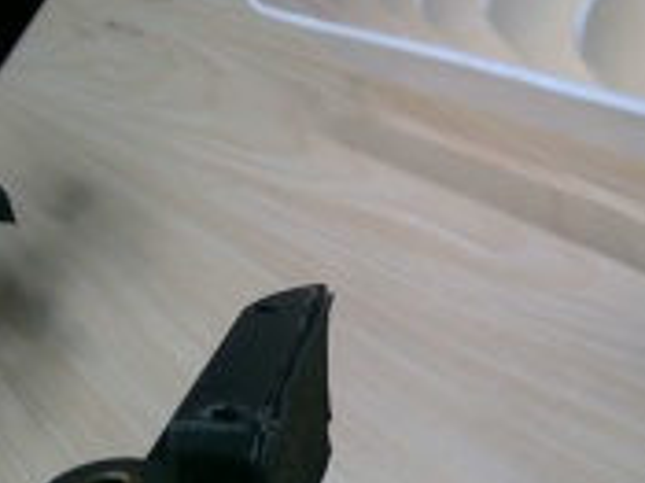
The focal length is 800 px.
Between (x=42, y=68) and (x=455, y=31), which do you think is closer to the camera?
(x=455, y=31)

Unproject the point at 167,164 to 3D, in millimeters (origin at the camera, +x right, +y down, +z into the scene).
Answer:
(-71, -36, 389)

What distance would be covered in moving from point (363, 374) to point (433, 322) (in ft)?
0.095

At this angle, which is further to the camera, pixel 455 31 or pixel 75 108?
pixel 75 108

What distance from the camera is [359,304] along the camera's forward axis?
0.270 m

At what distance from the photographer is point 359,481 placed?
0.782 feet

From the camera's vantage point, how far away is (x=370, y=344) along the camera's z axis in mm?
259

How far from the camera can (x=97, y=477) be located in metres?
0.071

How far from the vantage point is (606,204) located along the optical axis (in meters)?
0.223

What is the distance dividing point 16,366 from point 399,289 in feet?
0.742

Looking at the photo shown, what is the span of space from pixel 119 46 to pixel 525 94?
1.077ft

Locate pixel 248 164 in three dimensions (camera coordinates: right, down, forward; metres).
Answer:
(-0.030, -0.032, 0.347)

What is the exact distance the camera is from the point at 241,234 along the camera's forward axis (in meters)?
0.329

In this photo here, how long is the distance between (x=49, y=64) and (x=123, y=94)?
11.3 cm

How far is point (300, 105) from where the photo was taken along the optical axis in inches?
13.42

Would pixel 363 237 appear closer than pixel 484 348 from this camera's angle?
No

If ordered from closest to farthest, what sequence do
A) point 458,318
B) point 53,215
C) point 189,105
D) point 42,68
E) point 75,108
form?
point 458,318 < point 189,105 < point 53,215 < point 75,108 < point 42,68

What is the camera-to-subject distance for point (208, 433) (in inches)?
2.79

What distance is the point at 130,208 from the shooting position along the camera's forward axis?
0.396 metres

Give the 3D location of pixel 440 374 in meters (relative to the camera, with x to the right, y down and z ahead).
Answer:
(0.036, 0.040, 0.236)

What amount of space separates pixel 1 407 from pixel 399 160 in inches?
9.19

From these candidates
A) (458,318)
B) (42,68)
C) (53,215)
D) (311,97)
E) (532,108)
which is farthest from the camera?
(42,68)

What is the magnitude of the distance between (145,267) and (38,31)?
282 millimetres
